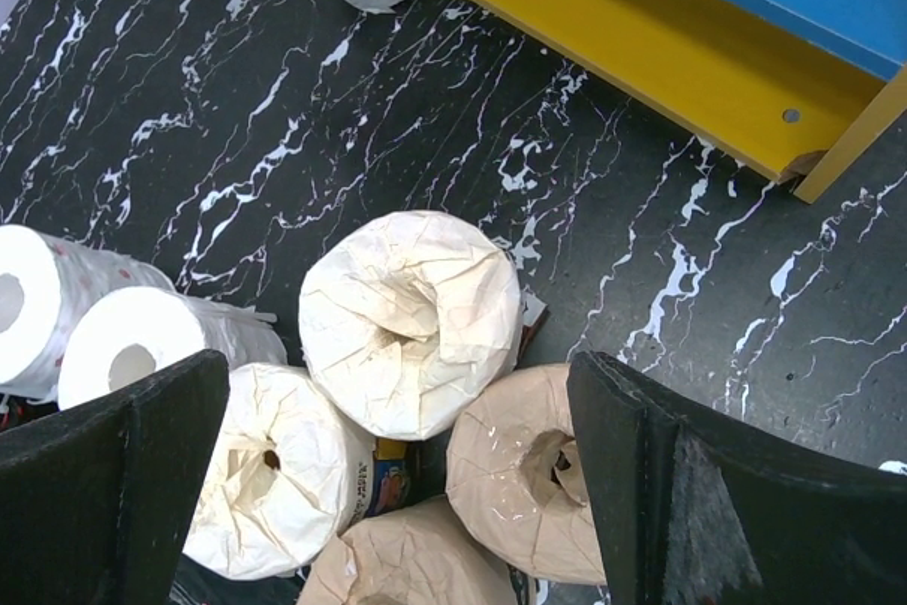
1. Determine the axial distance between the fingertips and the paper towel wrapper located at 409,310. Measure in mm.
About 108 millimeters.
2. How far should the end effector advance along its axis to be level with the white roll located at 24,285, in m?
Close to 0.169 meters.
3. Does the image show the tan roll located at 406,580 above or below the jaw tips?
In the image, the tan roll located at 406,580 is below the jaw tips.
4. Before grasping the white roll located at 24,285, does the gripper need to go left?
yes
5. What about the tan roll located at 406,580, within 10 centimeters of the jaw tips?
no
